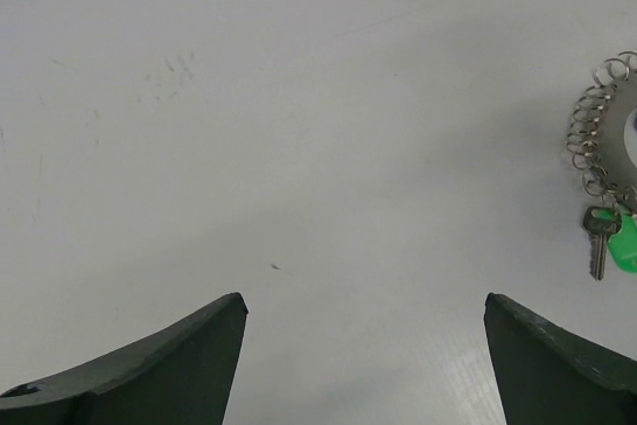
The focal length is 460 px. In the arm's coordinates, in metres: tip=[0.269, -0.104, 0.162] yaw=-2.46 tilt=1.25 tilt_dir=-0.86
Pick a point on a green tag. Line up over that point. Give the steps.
Green tag: pixel (628, 246)
Spot straight below the gripper: (381, 362)
Offset right in the image: about 0.165 m
Offset up in the image: about 0.073 m
Image right, in the arm's axes = (cos(yaw), sin(yaw)) = (cos(-2.46), sin(-2.46)) = (-0.777, -0.630)
Image up, in the arm's axes = (-sin(yaw), cos(yaw)) = (0.630, -0.777)
Move = offset right * image right + offset up * image up = 0.165 * (-0.777, -0.630) + 0.073 * (0.630, -0.777) = (-0.082, -0.161) m
Target = tip + move = (0.269, -0.104) + (-0.082, -0.161) = (0.187, -0.265) m
Length of the move = sqrt((-0.082)^2 + (-0.161)^2) = 0.181 m
Already lined up (within 0.02 m)? 0.181 >= 0.02, so no
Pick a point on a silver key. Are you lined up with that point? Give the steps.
Silver key: pixel (602, 221)
Spot straight below the gripper: (381, 362)
Offset right in the image: about 0.152 m
Offset up in the image: about 0.093 m
Image right, in the arm's axes = (cos(yaw), sin(yaw)) = (cos(-2.46), sin(-2.46)) = (-0.777, -0.630)
Image up, in the arm's axes = (-sin(yaw), cos(yaw)) = (0.630, -0.777)
Move = offset right * image right + offset up * image up = 0.152 * (-0.777, -0.630) + 0.093 * (0.630, -0.777) = (-0.060, -0.168) m
Target = tip + move = (0.269, -0.104) + (-0.060, -0.168) = (0.209, -0.272) m
Length of the move = sqrt((-0.060)^2 + (-0.168)^2) = 0.178 m
Lined up (within 0.02 m)? 0.178 >= 0.02, so no
